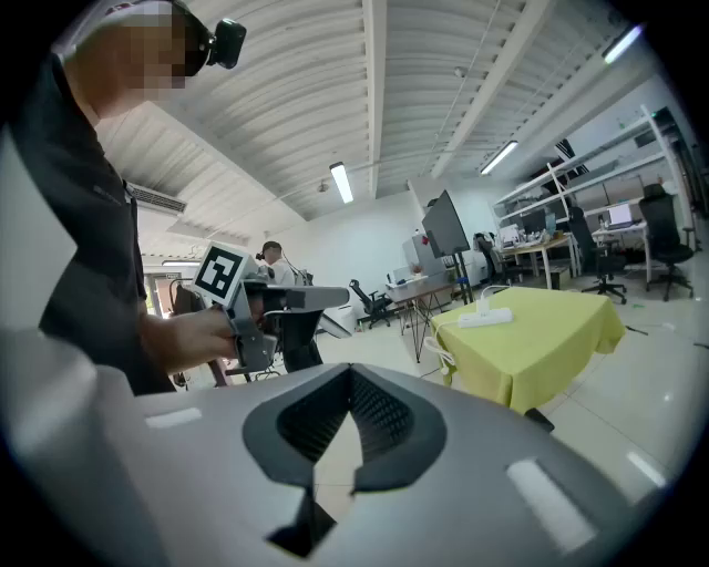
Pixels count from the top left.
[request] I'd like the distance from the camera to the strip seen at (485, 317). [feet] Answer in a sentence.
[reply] The camera is 1.8ft from the strip seen at (485, 317).
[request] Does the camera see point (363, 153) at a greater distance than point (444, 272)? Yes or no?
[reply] no
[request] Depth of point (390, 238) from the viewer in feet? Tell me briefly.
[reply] About 12.0ft from the camera.
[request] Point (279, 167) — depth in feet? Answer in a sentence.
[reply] The depth is 6.5ft.
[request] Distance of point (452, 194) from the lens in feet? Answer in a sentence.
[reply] The depth is 11.1ft.
